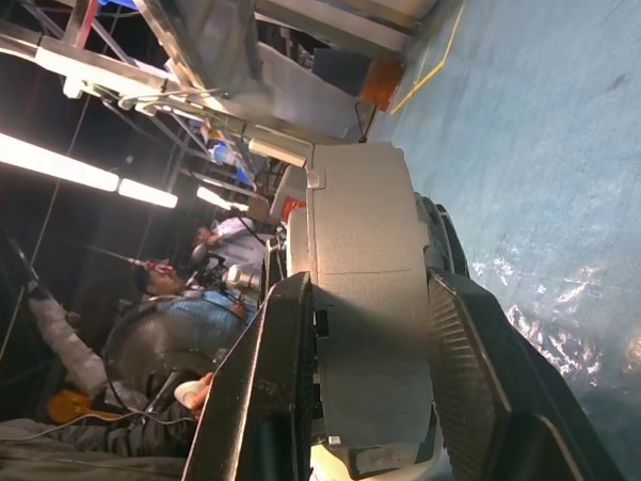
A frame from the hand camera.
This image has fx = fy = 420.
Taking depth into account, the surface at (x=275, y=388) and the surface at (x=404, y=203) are 5.5 cm apart.
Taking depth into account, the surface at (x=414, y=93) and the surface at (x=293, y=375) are 74.6 cm apart.
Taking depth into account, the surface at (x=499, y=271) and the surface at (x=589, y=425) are 20.4 cm apart.
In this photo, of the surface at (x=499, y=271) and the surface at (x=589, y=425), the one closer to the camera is the surface at (x=589, y=425).
